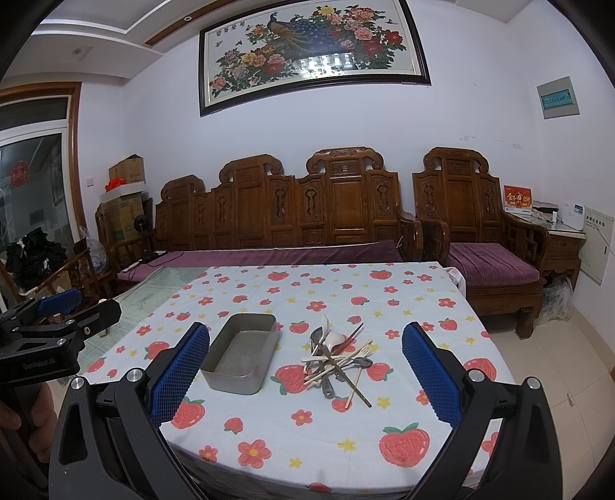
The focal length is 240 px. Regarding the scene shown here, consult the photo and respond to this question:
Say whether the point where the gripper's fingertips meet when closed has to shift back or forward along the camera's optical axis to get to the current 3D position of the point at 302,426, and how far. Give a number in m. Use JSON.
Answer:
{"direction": "forward", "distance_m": 0.186}

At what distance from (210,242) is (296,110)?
1.215 metres

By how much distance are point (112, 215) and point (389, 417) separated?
2.399 m

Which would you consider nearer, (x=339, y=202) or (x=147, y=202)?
(x=339, y=202)

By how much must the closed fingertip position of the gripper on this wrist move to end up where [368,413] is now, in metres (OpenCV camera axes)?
(0.102, 0.220, 0.196)

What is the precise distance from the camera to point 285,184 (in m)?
1.606

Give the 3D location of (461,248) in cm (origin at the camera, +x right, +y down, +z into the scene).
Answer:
(92.9, -6.5, 119.8)

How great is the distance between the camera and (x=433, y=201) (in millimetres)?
1384

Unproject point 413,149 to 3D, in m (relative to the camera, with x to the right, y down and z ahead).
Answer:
(0.724, -0.746, 1.366)

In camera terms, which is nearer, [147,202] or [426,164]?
[426,164]

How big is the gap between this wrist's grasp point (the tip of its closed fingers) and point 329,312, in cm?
52.3

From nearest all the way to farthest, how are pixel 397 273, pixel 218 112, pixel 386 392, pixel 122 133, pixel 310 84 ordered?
pixel 386 392 → pixel 397 273 → pixel 310 84 → pixel 218 112 → pixel 122 133

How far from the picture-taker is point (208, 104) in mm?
1537

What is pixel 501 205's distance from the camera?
122.3 cm

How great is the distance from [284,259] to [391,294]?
825 millimetres

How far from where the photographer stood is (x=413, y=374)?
38.7 centimetres

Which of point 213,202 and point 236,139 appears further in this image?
point 213,202

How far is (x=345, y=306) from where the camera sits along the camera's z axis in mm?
656

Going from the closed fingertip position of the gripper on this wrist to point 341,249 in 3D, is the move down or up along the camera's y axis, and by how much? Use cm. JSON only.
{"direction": "up", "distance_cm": 10.1}

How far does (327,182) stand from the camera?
153.8 centimetres

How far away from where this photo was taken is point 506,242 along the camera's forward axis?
1.171 m

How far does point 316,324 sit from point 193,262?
1277 mm

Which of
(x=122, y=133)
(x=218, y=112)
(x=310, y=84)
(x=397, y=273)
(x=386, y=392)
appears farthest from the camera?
(x=122, y=133)

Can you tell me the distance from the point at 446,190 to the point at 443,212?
15.6 cm

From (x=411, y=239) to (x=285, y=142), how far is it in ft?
3.626

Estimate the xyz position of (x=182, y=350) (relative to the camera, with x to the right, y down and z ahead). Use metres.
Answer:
(-0.053, 0.039, 0.086)

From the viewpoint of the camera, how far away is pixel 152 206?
6.484 feet
